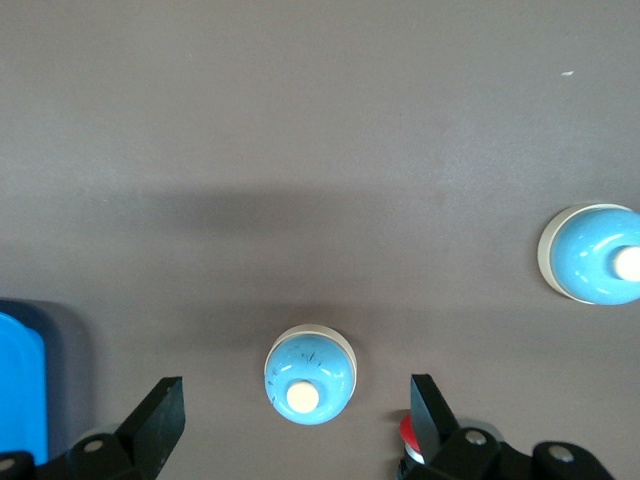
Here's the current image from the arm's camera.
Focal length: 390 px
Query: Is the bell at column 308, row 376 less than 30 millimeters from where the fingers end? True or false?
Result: False.
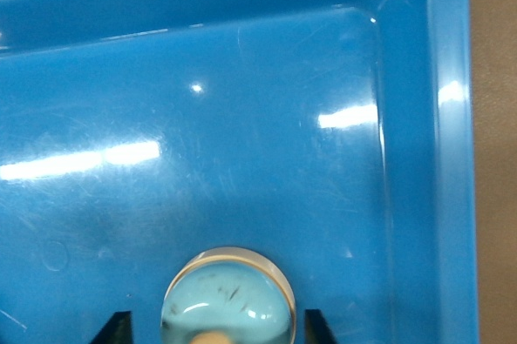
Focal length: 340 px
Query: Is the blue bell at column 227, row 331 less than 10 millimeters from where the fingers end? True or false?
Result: False.
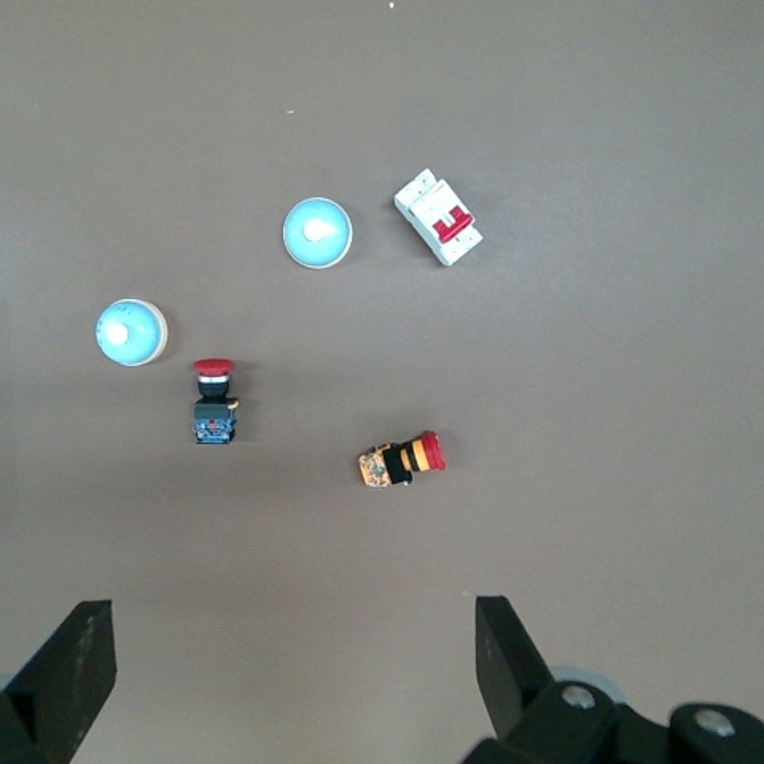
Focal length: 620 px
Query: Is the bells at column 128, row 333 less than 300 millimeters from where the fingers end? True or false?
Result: False.
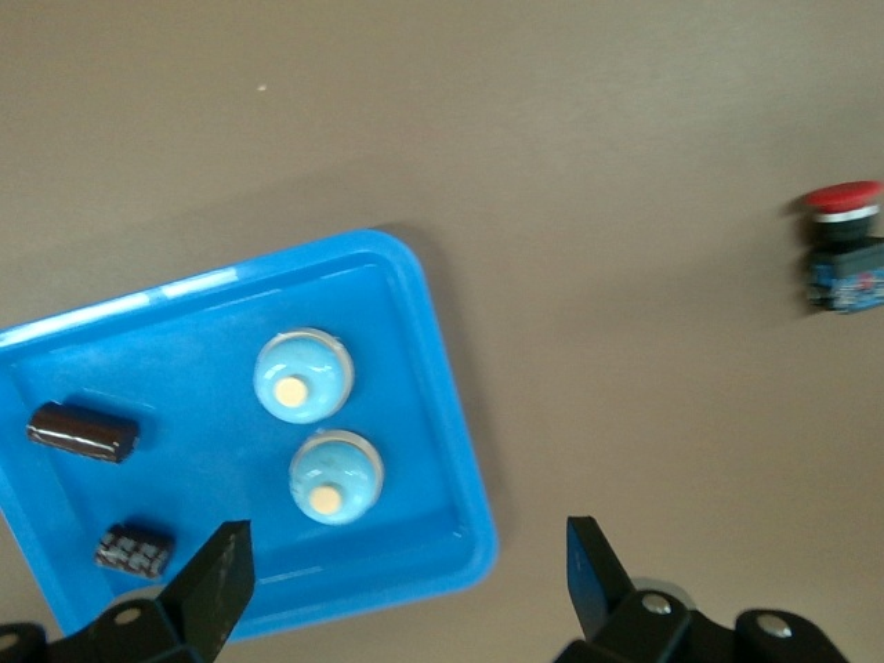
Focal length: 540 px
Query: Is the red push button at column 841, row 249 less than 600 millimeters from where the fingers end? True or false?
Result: True.
